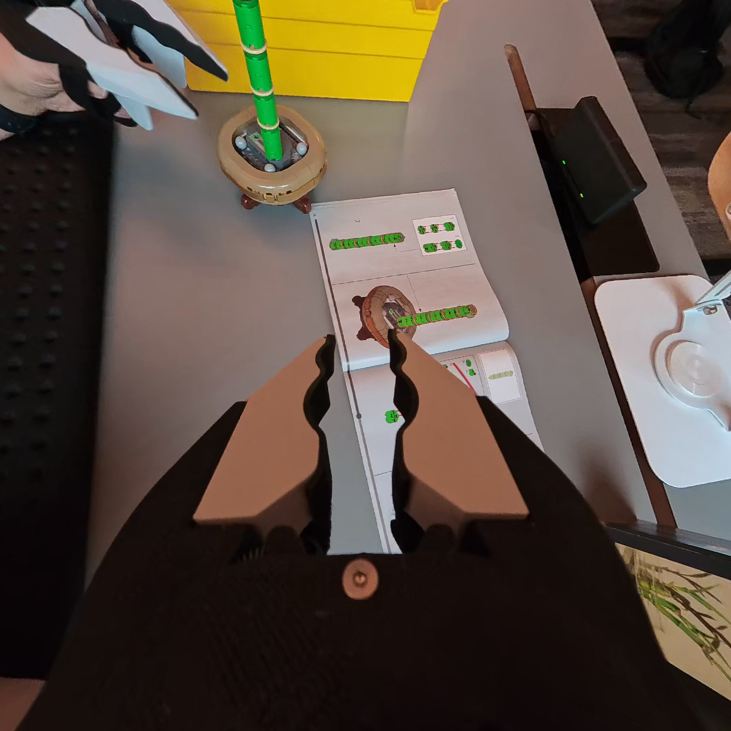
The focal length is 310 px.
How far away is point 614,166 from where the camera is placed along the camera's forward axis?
1.096ft

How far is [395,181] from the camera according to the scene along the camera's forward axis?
1.189 ft

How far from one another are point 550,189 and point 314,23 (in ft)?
1.059

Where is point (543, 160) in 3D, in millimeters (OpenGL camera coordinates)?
(236, 272, -407)

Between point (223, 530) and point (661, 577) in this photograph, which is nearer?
point (223, 530)

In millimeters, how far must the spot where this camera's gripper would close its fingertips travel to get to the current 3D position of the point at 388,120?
375

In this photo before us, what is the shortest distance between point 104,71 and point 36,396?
0.240 metres

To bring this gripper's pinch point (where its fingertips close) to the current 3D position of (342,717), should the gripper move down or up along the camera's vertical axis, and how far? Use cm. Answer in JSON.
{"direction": "down", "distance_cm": 5.6}

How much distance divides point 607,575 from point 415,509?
3.6 cm

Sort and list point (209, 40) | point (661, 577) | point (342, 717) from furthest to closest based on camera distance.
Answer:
1. point (209, 40)
2. point (661, 577)
3. point (342, 717)

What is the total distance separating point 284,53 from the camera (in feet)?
1.078

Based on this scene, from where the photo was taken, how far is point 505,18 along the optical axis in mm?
458

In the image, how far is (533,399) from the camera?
31.4 cm

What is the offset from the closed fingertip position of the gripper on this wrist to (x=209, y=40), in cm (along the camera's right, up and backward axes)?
(-15.6, 31.6, -15.8)

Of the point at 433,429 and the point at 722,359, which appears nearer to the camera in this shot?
the point at 433,429

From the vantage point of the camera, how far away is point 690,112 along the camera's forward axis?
1.550 meters

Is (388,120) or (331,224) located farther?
(388,120)

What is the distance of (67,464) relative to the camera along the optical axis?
23.9cm

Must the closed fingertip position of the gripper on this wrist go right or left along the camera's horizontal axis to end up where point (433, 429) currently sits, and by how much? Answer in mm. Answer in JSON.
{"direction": "right", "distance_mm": 20}

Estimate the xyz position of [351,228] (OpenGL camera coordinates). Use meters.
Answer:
(-0.016, 0.152, -0.339)

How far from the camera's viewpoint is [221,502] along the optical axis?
66mm

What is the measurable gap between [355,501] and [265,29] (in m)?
0.466

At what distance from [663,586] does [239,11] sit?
0.468 m

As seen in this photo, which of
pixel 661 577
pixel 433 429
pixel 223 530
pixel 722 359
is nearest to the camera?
pixel 223 530

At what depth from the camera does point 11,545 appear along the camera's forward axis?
0.218 m

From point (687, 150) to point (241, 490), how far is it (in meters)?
2.372

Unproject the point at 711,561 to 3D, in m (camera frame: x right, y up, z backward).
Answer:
(0.216, -0.122, -0.192)
